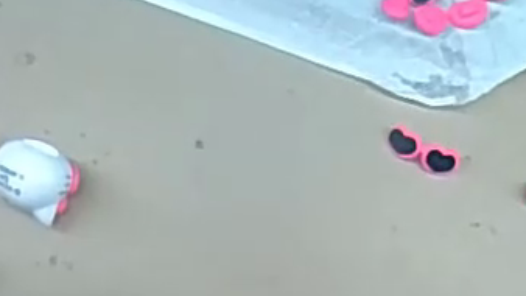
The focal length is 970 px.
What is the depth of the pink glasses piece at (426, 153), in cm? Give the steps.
Endpoints: (387, 135), (457, 169)
Real size ~ 2.6 cm
Size in the image = sqrt((457 - 387)**2 + (169 - 135)**2) = 78 px
Distance from the camera = focal length * real size / size in the image = 970 * 2.6 / 78 = 32.3 cm
